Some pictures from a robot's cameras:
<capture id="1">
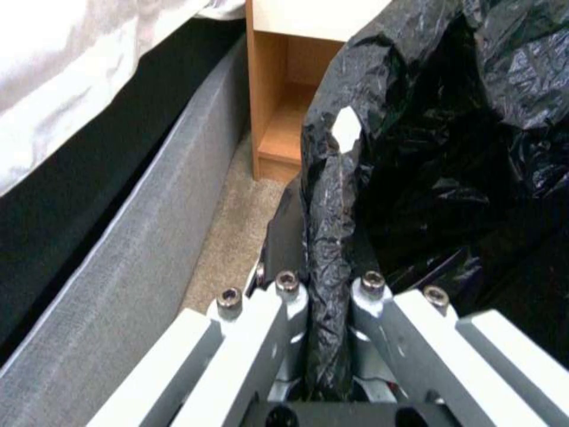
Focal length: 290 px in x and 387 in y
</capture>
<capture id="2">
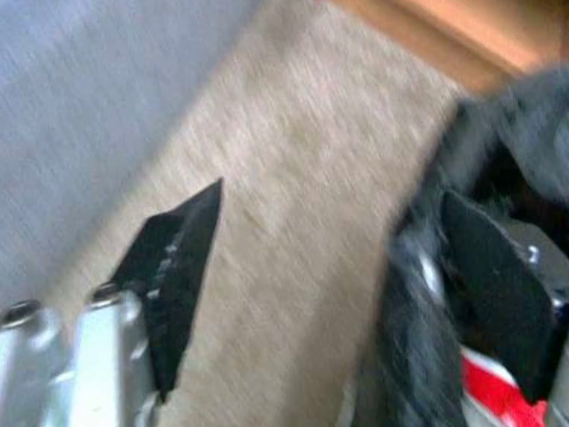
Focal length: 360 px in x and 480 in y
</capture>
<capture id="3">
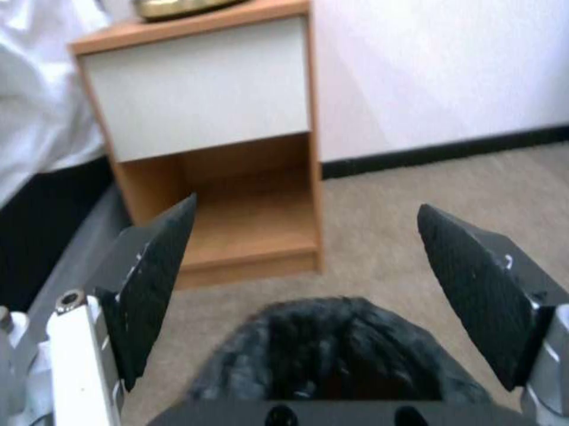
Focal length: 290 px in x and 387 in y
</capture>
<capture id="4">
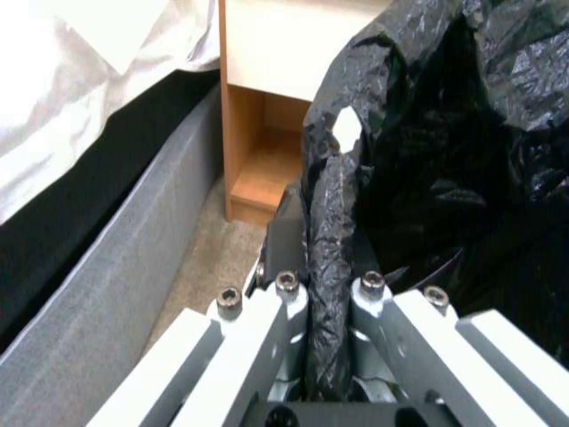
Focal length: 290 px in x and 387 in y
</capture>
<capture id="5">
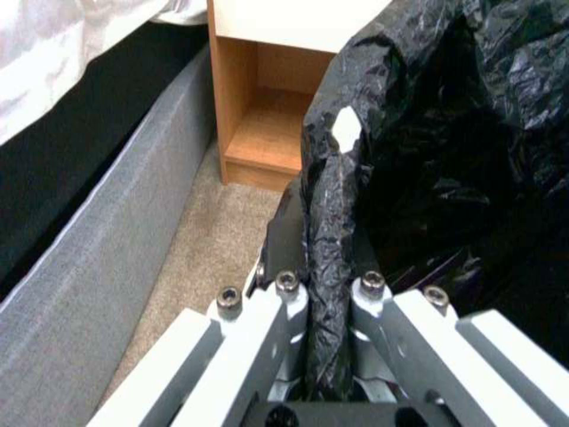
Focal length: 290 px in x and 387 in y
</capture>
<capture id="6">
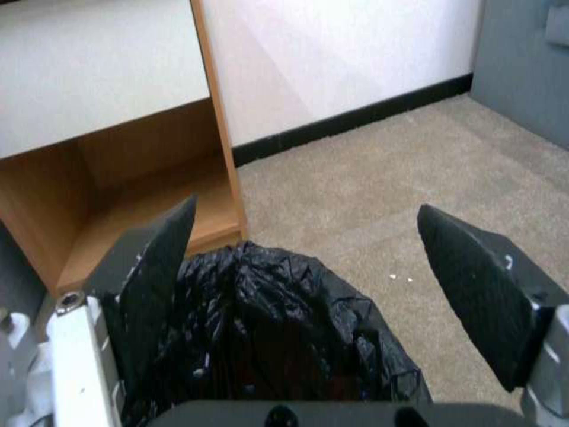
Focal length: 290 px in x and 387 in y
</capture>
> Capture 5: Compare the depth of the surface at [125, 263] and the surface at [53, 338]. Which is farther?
surface at [125, 263]
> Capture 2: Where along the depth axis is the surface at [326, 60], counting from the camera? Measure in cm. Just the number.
55.4
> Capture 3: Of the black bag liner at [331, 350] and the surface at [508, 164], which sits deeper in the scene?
surface at [508, 164]
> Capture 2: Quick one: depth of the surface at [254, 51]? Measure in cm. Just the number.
53.5
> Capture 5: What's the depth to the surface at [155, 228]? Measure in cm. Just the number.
53.3
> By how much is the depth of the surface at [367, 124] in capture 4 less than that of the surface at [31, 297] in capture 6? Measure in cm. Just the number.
48.4
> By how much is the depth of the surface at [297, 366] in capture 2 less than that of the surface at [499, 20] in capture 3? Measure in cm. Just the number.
38.8
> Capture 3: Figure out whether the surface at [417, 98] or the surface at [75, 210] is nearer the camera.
surface at [75, 210]
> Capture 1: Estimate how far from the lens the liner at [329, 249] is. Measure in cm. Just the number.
9.6
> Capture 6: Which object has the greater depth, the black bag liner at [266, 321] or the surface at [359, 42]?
surface at [359, 42]
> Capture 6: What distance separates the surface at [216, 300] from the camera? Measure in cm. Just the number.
24.5
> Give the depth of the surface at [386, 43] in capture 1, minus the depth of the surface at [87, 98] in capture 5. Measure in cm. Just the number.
-26.6
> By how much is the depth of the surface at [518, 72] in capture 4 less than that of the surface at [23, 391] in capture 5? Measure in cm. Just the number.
15.9
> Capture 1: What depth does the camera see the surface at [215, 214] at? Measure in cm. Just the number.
66.4
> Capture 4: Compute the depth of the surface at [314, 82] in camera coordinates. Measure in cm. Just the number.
53.4
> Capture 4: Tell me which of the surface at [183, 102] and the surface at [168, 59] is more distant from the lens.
surface at [183, 102]
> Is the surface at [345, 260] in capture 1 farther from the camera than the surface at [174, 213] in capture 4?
No.
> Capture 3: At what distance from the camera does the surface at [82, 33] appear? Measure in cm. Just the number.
60.4
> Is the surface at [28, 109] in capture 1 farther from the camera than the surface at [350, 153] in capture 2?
No.
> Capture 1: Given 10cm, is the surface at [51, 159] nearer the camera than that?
No.
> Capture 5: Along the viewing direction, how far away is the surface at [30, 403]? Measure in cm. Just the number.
31.1
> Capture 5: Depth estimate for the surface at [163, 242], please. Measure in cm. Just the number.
56.9
